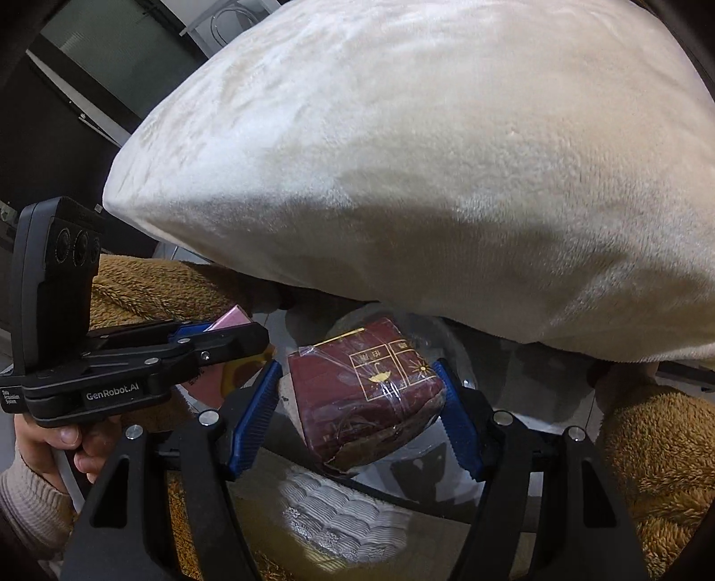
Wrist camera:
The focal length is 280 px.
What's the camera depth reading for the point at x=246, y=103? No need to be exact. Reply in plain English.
The camera is 166 mm from the point at x=246, y=103.
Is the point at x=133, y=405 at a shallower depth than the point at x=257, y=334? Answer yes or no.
Yes.
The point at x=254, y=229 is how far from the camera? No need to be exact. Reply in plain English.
The point at x=254, y=229 sits about 187 mm away.
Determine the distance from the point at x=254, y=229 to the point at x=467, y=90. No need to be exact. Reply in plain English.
It's about 164 mm.
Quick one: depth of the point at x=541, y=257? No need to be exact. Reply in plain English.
Estimated at 104 mm.
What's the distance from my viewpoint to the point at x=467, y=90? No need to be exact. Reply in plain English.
I'd estimate 92 mm.
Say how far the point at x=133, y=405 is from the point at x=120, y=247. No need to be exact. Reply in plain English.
Roughly 1385 mm in a straight line.
